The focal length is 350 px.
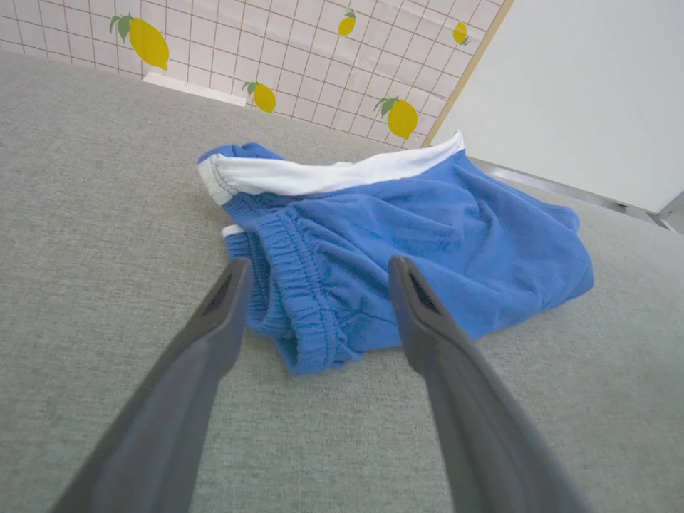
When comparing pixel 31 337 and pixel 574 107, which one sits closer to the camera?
pixel 31 337

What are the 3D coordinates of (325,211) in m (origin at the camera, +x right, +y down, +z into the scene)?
(-0.008, -0.021, 0.160)

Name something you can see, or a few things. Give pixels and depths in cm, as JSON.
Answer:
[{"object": "white wall", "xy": [621, 85], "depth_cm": 103.4}, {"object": "garment", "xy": [457, 236], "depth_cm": 22.2}]

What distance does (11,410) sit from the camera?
107mm

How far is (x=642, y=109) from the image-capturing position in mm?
1097

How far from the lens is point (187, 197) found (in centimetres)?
19.9

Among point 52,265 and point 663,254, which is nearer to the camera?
point 52,265

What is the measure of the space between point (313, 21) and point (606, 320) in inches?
27.68

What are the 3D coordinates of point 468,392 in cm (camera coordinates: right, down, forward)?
(2.4, 2.6, 6.9)

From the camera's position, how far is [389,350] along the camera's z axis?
17.9 cm

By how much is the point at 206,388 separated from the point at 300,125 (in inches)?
11.64

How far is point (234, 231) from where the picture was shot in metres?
0.170

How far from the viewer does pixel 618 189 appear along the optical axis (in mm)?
1332

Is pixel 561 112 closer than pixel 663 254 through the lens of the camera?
No

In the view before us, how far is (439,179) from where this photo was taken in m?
0.299

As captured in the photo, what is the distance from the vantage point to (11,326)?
122 mm

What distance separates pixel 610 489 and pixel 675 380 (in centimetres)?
12.7

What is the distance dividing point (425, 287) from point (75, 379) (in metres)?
0.130
